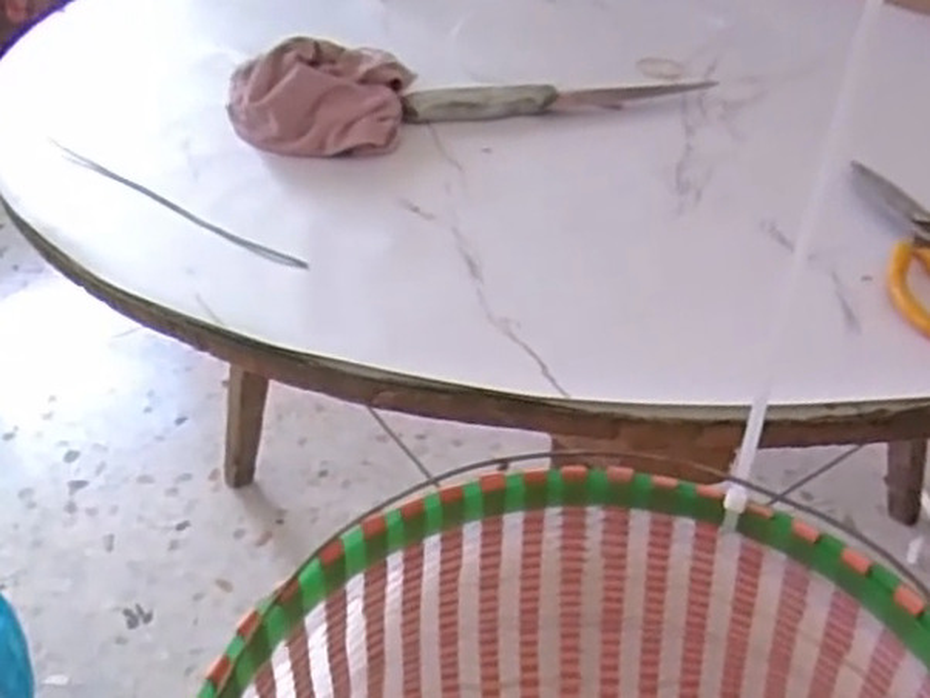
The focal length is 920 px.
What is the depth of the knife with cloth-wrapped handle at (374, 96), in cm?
70.6
